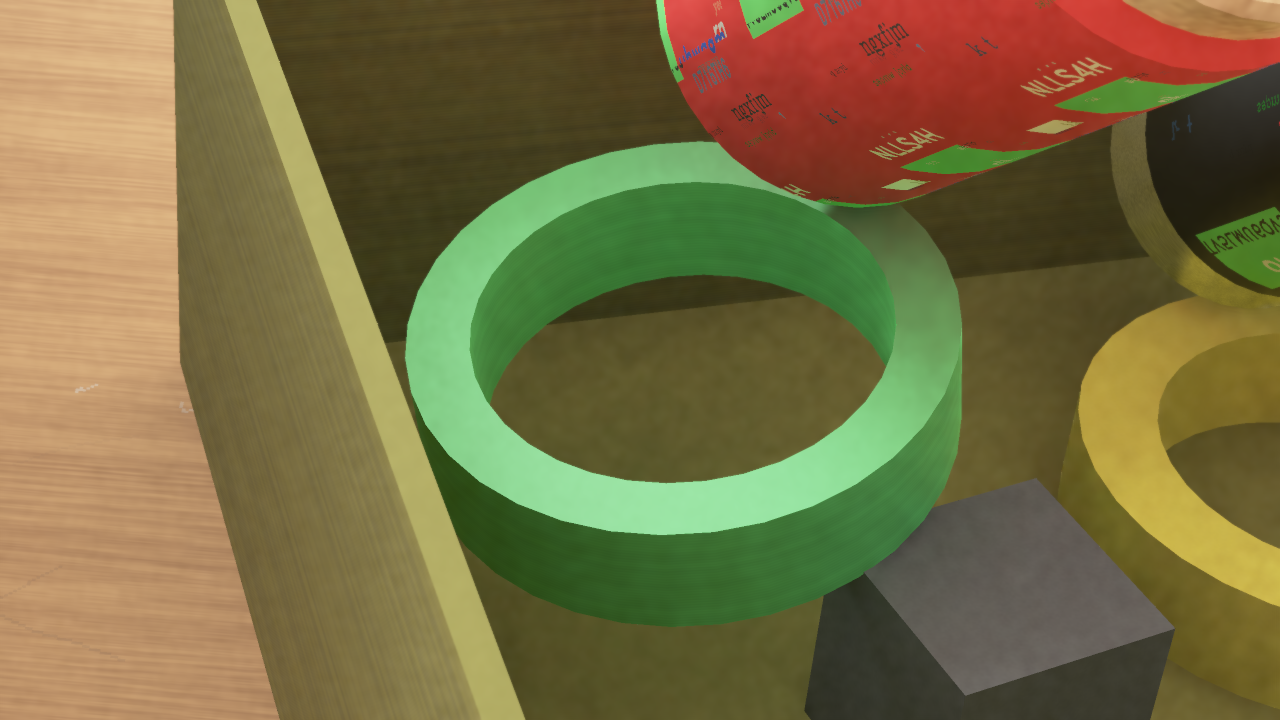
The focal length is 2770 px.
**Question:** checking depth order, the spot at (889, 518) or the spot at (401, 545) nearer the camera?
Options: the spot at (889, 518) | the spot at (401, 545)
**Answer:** the spot at (401, 545)

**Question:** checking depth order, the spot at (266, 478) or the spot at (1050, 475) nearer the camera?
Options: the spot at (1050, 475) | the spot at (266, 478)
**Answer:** the spot at (266, 478)

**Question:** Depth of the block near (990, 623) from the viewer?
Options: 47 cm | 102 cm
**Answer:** 47 cm

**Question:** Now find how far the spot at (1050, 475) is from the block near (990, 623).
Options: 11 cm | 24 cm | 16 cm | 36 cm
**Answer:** 11 cm

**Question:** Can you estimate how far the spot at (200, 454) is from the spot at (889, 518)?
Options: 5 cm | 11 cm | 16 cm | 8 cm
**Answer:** 16 cm

